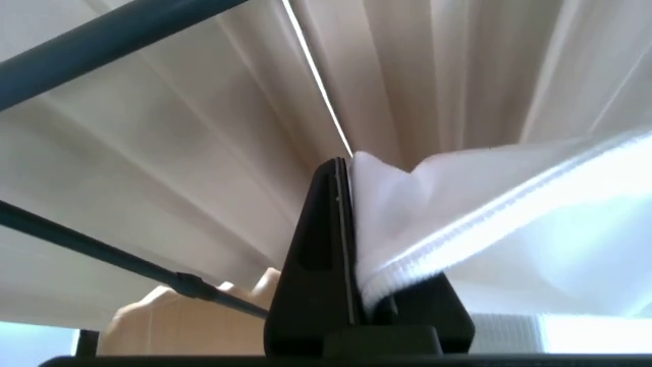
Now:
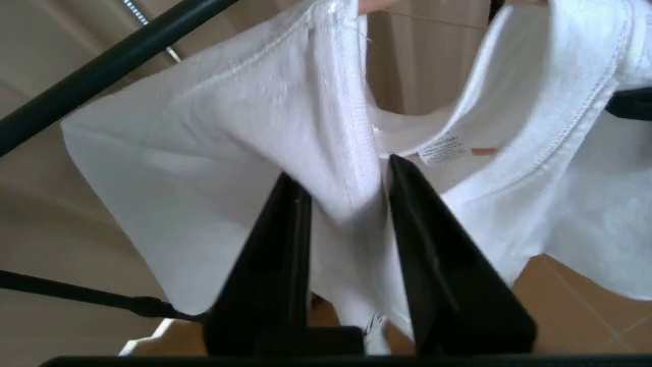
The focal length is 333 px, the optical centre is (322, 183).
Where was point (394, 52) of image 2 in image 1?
[539, 56]
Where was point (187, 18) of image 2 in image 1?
out of view
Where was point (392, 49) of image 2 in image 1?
[539, 51]
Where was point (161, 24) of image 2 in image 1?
out of view
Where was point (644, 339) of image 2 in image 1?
out of view
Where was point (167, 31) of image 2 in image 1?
out of view
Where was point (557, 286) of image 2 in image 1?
out of view
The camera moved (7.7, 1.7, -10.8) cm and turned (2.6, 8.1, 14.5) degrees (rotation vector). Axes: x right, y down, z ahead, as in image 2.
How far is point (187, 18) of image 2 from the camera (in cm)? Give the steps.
In image 1: out of view, so can't triangulate
Estimated depth ≈ 28.3 cm
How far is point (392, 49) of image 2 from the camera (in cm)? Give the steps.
In image 1: (539, 51)
Lens distortion: small
Without the rotation = (539, 51) rotated by (-2.6, -8.1, -14.5) degrees = (441, 37)
Parallax in x = 441 − 392 = 49 px
Pixels from centre = 441 − 322 = 119 px
Depth = (focal length × move right − pixels from centre × move ahead) / parallax = (333 × 7.7 − 119 × (-10.8)) / 49 = (2564.1 − (-1285.2)) / 49 = 3849.3 / 49 = 78.6 cm
